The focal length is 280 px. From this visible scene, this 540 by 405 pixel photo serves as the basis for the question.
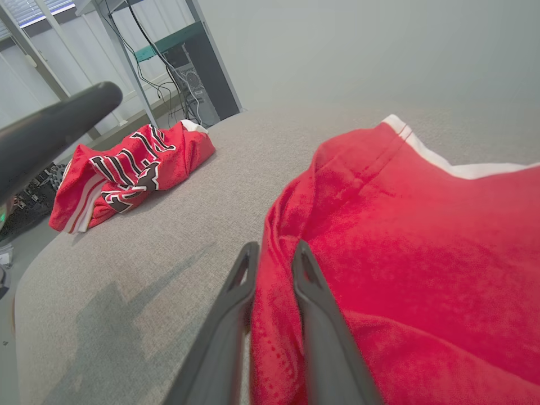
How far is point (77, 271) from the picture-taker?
0.29 meters

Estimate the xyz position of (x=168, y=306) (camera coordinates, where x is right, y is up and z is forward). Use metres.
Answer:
(-0.072, -0.074, 0.192)

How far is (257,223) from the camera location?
0.731 ft

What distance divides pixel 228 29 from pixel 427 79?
54.9cm

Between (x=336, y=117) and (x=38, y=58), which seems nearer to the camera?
(x=336, y=117)

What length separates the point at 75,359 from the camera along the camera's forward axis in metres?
0.20

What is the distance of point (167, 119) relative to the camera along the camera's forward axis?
7.417 ft

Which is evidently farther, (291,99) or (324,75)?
(291,99)

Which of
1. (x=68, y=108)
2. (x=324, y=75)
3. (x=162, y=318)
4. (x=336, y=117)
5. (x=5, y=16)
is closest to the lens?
(x=68, y=108)

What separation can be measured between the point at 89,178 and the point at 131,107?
230.6 cm

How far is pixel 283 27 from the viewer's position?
2.259 ft

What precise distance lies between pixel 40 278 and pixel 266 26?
709 millimetres

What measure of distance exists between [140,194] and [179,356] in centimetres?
21.2

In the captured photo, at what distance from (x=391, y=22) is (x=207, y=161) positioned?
17.34 inches

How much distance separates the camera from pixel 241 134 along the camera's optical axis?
42.4 centimetres

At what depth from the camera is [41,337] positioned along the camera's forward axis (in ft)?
0.77

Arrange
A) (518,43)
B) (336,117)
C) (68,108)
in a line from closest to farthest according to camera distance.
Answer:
(68,108), (336,117), (518,43)

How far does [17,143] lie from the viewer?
3.99 inches

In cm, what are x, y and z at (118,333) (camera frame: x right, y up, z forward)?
(-11.1, -9.6, 19.5)

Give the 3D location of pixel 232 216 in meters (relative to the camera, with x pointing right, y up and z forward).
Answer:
(-0.033, -0.012, 0.246)

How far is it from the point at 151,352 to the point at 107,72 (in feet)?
9.50

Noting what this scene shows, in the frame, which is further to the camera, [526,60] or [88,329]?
[526,60]

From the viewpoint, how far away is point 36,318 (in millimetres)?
262
